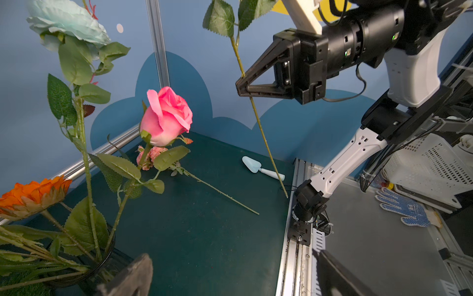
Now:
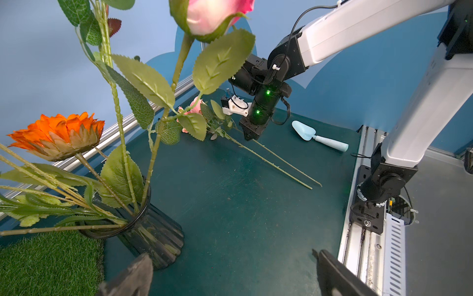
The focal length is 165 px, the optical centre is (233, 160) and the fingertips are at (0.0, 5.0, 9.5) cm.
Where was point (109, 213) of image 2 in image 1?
[73, 262]
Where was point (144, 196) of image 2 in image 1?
[109, 241]
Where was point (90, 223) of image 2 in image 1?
[53, 274]
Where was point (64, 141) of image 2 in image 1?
[35, 203]
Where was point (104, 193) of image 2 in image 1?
[67, 243]
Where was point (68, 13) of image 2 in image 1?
[54, 111]
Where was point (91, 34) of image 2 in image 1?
[68, 117]
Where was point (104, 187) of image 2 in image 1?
[67, 238]
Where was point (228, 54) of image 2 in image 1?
[176, 152]
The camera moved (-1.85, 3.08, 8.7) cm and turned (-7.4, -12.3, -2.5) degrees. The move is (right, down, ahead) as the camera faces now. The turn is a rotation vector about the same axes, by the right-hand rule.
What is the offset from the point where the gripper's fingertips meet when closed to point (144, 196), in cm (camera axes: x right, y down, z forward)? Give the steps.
Same point in image 1: (109, 241)
Lens distortion: small
With the camera's turn undone = (109, 241) rotated by (7.4, 12.3, 2.5) degrees = (159, 204)
Disparity in x = 159 - 144 = 15 px
Pixels from centre = 159 - 233 = -74 px
Depth = (focal length * move right - pixels from centre * move ahead) / disparity = (165 * (-1.85) - (-74) * 8.7) / 15 = (-305.25 - (-643.8)) / 15 = 338.55 / 15 = 22.6 cm
Right of the camera ~ -12.1 cm
Down from the camera ~ 4.5 cm
From the fingertips = (right, down, depth) - fingertips = (-12.1, 4.5, 22.6) - (0.0, 5.0, 9.5) = (-12.1, -0.5, 13.1) cm
Between the fingers? no
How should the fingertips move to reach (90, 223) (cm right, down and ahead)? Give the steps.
Same point in image 1: (53, 274)
Lens distortion: small
With the camera's turn undone = (53, 274) rotated by (7.4, 12.3, 2.5) degrees = (122, 224)
Disparity in x = 122 - 90 = 32 px
Pixels from centre = 122 - 233 = -111 px
Depth = (focal length * move right - pixels from centre * move ahead) / disparity = (165 * (-1.85) - (-111) * 8.7) / 32 = (-305.25 - (-965.7)) / 32 = 660.45 / 32 = 20.6 cm
Right of the camera ~ -17.8 cm
Down from the camera ~ 7.3 cm
From the fingertips = (right, down, depth) - fingertips = (-17.8, 7.3, 20.6) - (0.0, 5.0, 9.5) = (-17.8, 2.3, 11.1) cm
Between the fingers? no
